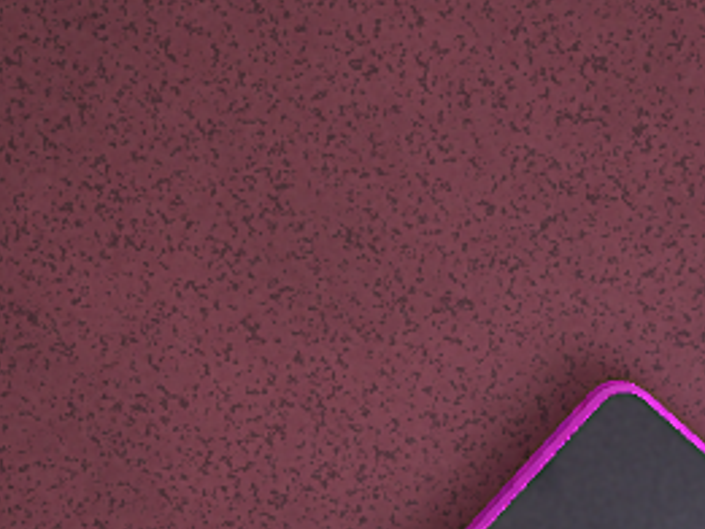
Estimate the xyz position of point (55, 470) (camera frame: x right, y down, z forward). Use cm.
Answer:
(-8.3, 5.9, 18.1)

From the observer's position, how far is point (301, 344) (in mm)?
173

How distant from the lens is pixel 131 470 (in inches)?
7.04

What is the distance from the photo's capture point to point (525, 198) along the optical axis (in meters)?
0.166

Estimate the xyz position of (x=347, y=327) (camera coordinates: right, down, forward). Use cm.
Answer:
(-0.1, 1.8, 17.2)

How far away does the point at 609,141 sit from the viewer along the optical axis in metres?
0.163

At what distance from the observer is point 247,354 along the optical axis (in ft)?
0.574

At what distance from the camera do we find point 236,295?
175mm

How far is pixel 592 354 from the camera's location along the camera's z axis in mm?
164

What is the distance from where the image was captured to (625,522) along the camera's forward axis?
0.155m

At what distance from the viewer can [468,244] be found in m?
0.168

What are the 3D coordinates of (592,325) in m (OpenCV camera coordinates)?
(0.067, 0.017, 0.164)
